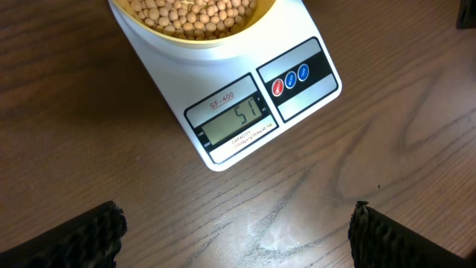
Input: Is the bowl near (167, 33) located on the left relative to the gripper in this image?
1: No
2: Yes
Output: 2
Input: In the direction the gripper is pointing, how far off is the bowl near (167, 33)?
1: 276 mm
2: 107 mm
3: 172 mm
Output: 2
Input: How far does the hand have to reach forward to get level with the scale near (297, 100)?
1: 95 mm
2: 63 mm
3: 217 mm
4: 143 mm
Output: 4
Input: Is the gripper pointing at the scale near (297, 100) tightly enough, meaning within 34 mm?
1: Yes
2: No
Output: 2
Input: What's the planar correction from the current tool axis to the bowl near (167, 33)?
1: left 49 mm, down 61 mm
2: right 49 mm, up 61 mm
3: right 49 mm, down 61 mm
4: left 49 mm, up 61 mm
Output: 4
